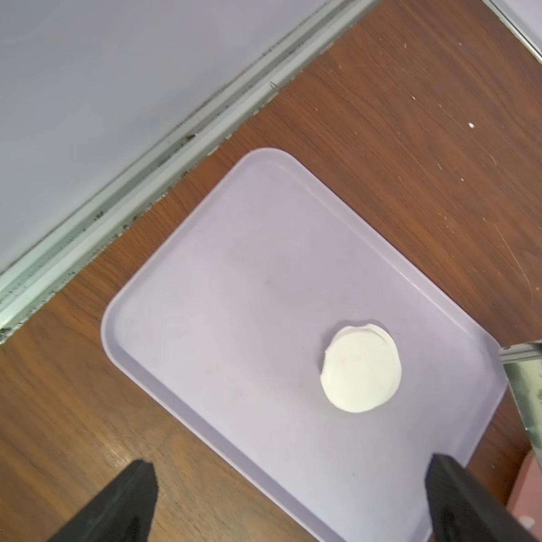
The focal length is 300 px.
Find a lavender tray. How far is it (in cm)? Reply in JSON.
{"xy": [217, 282], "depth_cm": 27.0}
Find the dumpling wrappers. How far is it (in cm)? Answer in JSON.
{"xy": [361, 368], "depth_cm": 27.1}
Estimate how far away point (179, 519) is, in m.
0.236
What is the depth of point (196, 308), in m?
0.263
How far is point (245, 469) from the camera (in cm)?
24.8
